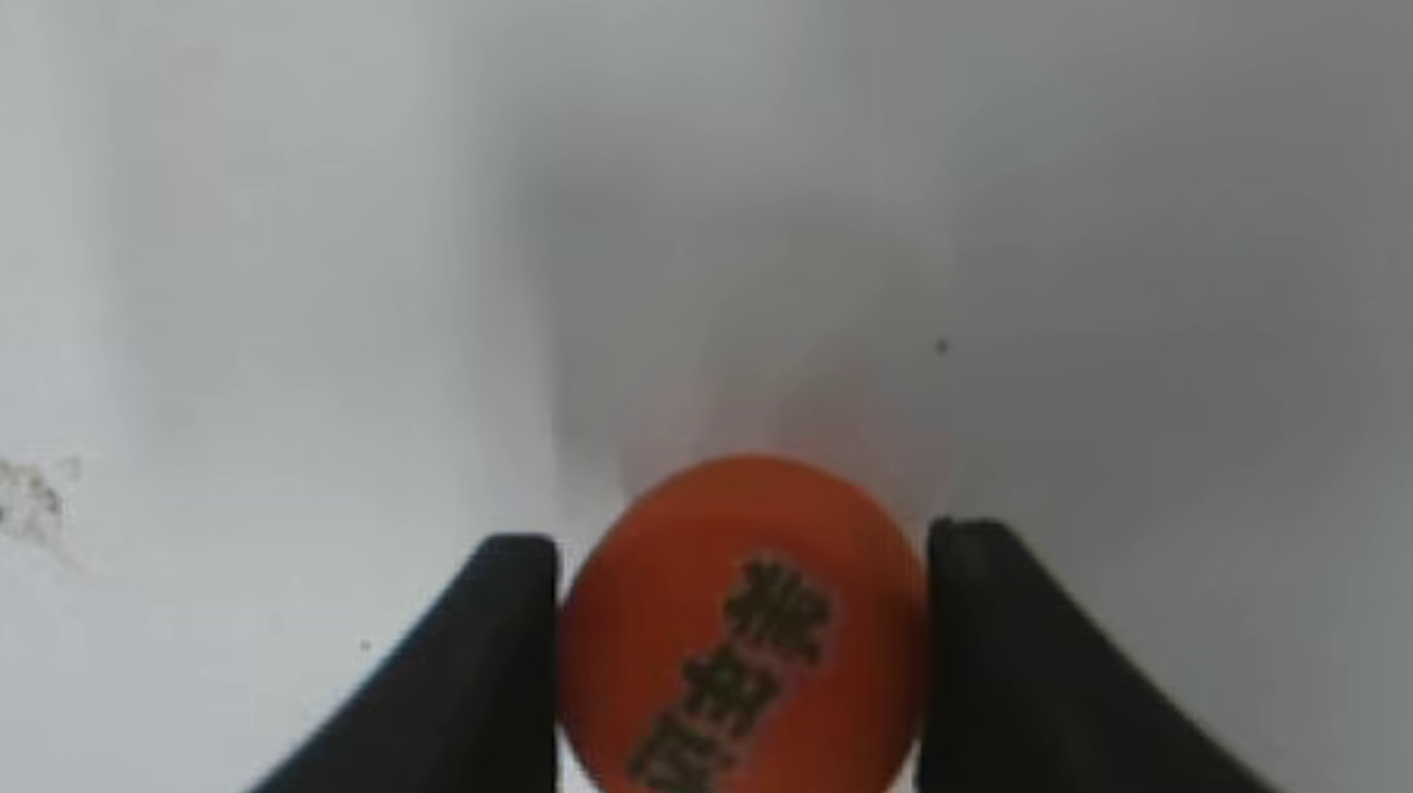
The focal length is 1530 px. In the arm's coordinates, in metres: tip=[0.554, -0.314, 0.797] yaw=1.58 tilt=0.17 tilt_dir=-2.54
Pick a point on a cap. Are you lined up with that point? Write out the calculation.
Cap: pixel (747, 653)
Going straight down, the gripper lands at: (744, 650)
Error right in the image ~ 0.001 m
Error up in the image ~ 0.004 m
Image right, in the arm's axes = (cos(yaw), sin(yaw)) = (cos(1.58), sin(1.58)) = (-0.009, 1.000)
Image up, in the arm's axes = (-sin(yaw), cos(yaw)) = (-1.000, -0.009)
Move = error right * image right + error up * image up = 0.001 * (-0.009, 1.000) + 0.004 * (-1.000, -0.009) = (-0.004, 0.001) m
Target = tip + move = (0.554, -0.314) + (-0.004, 0.001) = (0.550, -0.313) m
Distance to move = sqrt((-0.004)**2 + 0.001**2) = 0.004 m
Lined up (within 0.02 m)? 0.004 < 0.02, so yes
